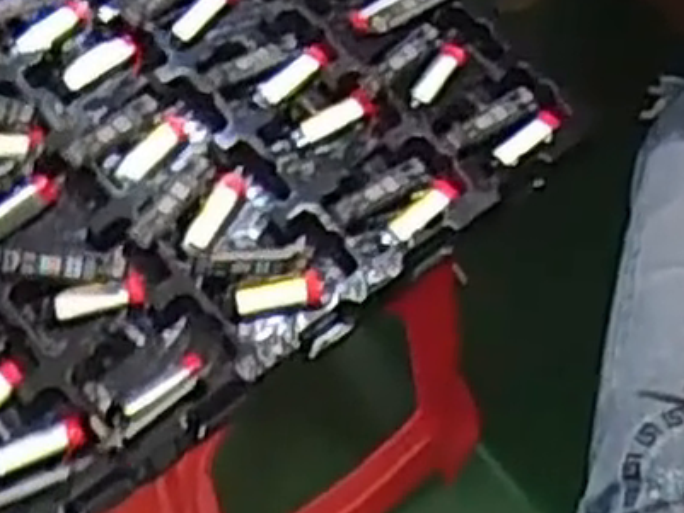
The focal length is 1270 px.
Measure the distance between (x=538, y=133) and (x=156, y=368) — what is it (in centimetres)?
27.0

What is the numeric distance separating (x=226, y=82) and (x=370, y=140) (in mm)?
97

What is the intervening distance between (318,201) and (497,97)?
0.13 m

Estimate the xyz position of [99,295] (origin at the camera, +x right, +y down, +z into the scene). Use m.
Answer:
(-0.134, 0.022, 0.720)

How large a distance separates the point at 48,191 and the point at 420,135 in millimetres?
221

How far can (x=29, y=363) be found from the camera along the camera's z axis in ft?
2.30

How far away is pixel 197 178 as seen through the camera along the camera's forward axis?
757mm

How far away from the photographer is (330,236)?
73.2cm

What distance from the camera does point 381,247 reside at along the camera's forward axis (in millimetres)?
744

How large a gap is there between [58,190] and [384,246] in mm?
192

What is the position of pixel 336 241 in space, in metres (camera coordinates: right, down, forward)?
(-0.003, -0.009, 0.735)

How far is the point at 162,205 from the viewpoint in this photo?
72.8cm

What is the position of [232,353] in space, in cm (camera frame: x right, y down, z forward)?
(-5.9, 5.3, 70.0)

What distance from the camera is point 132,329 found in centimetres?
71.2

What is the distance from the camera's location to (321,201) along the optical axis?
74.9 centimetres

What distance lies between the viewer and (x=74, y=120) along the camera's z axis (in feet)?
2.55

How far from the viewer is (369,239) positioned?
2.449 feet

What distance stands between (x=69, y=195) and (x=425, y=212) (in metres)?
0.21
